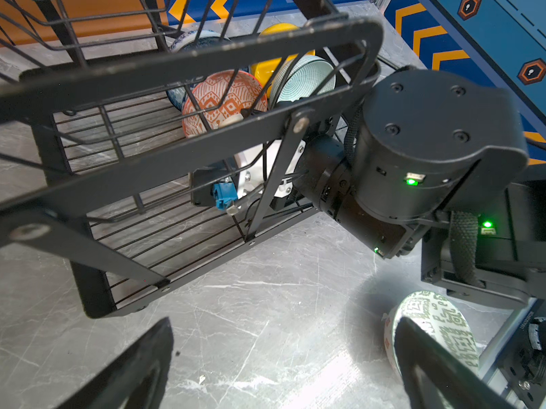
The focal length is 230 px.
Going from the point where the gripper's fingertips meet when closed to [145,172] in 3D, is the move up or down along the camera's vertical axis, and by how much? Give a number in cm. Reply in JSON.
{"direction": "up", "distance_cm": 6.0}

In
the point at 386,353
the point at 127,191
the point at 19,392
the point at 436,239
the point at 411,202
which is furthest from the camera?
the point at 386,353

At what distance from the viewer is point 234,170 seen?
0.532ft

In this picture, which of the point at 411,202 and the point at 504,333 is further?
the point at 504,333

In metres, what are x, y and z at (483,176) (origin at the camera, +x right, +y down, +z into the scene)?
(0.102, -0.013, 0.106)

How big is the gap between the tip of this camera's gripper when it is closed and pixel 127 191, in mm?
78

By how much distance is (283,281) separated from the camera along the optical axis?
316 millimetres

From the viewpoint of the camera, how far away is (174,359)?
266 mm

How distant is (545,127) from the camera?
1.519 feet

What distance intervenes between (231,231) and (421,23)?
0.725m

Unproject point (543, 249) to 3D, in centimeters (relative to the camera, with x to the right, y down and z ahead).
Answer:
(14.8, 2.3, 11.8)

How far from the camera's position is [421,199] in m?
0.119

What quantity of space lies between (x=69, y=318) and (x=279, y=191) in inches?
10.32

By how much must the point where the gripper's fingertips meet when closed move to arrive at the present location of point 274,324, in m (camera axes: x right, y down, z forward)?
(-0.002, 0.094, 0.202)

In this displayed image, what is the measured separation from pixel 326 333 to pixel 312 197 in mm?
197

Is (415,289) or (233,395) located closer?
(233,395)

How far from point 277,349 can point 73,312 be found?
0.761ft

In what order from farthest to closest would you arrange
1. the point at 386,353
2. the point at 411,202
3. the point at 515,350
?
1. the point at 515,350
2. the point at 386,353
3. the point at 411,202

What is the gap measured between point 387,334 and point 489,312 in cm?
21.1

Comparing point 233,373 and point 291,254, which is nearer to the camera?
point 233,373

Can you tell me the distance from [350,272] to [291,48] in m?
0.321

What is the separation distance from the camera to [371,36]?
0.083 m

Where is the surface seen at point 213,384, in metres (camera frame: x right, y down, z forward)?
(-0.066, 0.189, 0.265)

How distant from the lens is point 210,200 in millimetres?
172

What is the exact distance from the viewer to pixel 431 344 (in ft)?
0.246

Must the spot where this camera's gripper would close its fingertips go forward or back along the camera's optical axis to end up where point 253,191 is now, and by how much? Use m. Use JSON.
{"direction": "forward", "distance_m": 0.080}

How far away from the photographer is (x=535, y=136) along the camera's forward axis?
1.582 ft
